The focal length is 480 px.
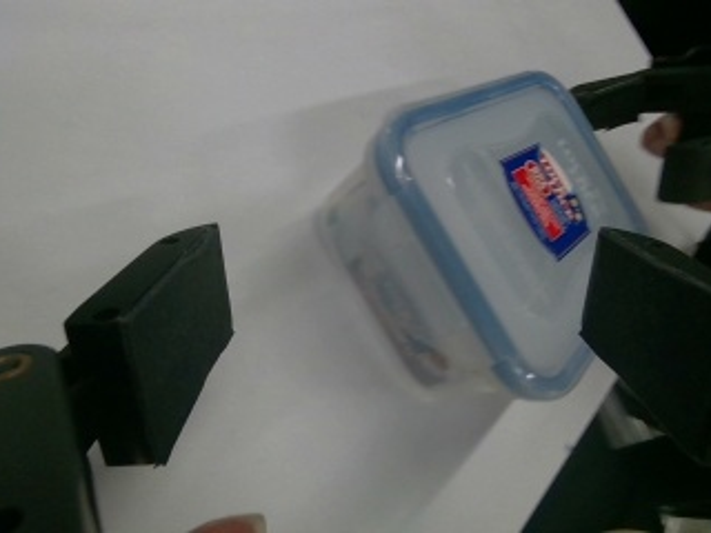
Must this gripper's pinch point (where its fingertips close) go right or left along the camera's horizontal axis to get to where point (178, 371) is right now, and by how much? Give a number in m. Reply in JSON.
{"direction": "left", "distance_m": 0.040}

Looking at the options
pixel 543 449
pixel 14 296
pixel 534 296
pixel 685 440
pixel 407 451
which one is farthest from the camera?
pixel 543 449

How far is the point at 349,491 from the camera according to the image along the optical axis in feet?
0.464

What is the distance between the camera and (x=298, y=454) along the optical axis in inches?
5.41

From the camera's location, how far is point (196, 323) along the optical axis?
0.093m

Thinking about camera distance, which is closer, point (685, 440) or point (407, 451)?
point (685, 440)

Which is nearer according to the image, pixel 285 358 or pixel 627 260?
pixel 627 260

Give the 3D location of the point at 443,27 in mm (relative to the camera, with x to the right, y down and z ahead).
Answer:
(48, -130, 259)

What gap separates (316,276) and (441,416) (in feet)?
0.217

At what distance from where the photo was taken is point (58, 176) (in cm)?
12.8

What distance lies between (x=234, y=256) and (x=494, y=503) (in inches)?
4.85

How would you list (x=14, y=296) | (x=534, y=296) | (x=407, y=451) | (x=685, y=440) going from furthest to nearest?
(x=407, y=451) → (x=534, y=296) → (x=14, y=296) → (x=685, y=440)

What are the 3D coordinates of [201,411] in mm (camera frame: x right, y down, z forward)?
(-40, 38, 127)

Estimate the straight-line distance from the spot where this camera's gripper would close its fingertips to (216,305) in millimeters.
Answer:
41

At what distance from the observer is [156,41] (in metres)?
0.159

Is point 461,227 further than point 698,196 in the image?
No

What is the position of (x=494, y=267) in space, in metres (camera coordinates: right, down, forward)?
(0.038, 0.000, 0.130)

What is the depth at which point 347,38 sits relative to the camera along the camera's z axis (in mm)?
212

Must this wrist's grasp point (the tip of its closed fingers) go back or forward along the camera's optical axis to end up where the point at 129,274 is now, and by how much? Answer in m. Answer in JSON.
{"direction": "back", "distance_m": 0.024}

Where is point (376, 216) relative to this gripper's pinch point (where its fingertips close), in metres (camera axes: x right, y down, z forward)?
(-0.003, -0.009, 0.024)

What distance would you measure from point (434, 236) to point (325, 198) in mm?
63

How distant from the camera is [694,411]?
0.077 m

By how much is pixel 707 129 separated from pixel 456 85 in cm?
12.6

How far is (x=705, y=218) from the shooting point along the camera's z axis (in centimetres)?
39.7

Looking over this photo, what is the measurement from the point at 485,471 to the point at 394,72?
0.569ft

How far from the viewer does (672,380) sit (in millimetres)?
81
